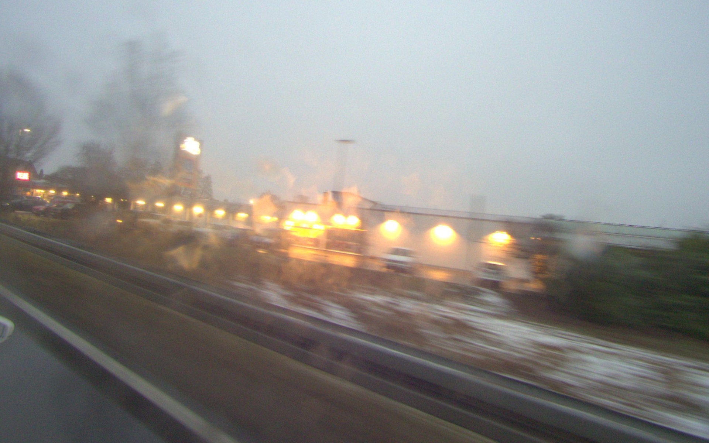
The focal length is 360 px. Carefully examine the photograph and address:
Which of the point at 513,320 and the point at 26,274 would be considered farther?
the point at 513,320

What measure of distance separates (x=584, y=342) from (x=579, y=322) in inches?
173

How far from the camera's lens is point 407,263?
23.4m

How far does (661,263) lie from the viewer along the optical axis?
18571mm

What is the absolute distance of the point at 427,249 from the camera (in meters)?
33.9

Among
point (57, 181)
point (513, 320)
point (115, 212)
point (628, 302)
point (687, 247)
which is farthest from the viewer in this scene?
point (57, 181)

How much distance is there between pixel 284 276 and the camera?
1783 centimetres

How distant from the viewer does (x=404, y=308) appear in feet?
49.5

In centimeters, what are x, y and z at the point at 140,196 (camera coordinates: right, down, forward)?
(-665, -104, 1123)

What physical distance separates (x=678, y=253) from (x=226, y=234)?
93.9 feet

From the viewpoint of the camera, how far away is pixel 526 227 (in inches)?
811

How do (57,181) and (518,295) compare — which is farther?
(57,181)

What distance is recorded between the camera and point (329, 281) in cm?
1760

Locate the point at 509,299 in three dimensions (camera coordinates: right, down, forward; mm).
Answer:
(8333, 3580, 19828)

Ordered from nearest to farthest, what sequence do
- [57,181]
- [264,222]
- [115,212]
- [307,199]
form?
[115,212] < [57,181] < [307,199] < [264,222]

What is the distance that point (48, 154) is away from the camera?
736 inches

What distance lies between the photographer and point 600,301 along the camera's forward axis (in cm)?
1705

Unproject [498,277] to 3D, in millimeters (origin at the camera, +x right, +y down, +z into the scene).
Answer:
(8425, 2619, 21543)

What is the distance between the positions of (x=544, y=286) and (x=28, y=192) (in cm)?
2812

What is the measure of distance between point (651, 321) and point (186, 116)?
22.0 m

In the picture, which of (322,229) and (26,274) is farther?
(322,229)

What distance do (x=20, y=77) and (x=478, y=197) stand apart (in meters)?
23.8

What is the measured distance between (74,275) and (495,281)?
20.3 meters
